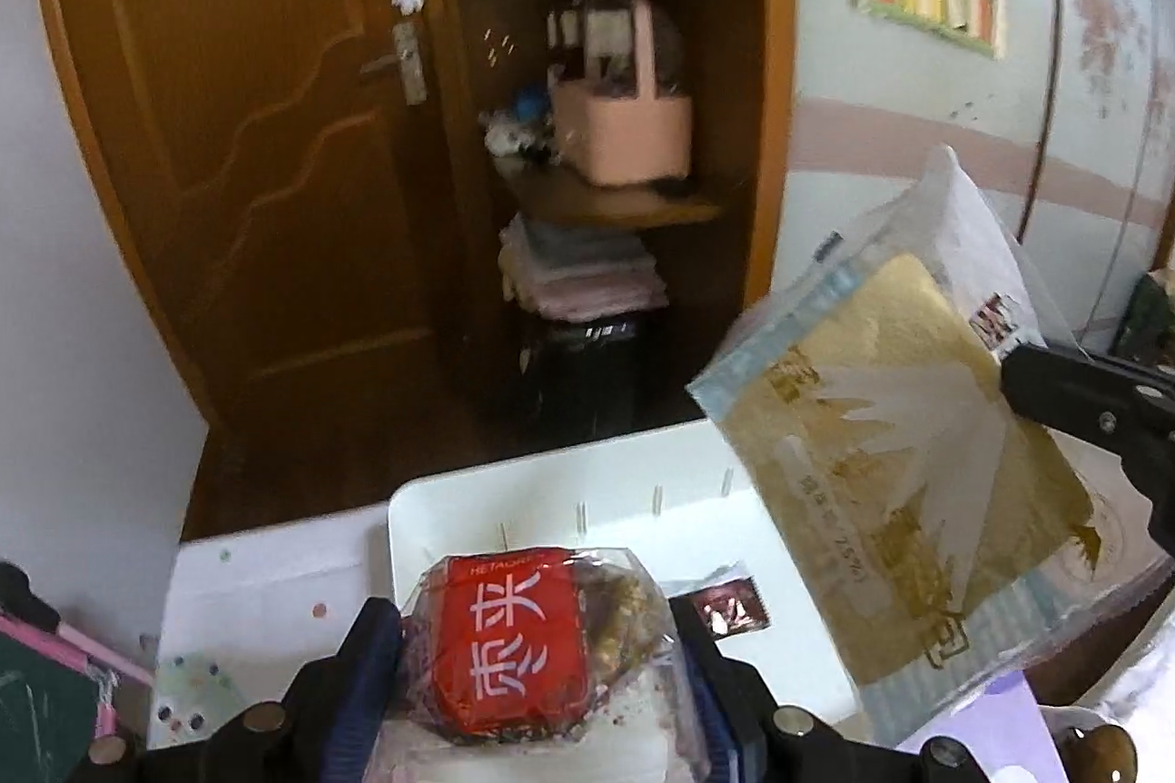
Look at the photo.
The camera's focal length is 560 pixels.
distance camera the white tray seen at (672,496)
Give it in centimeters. Around 41.4 centimeters.
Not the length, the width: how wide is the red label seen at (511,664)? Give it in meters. Around 0.027 meters, I'd say.
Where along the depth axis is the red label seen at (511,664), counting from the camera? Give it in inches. Its depth is about 3.6 inches.
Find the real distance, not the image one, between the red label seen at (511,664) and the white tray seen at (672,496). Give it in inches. That's roughly 13.5 inches.
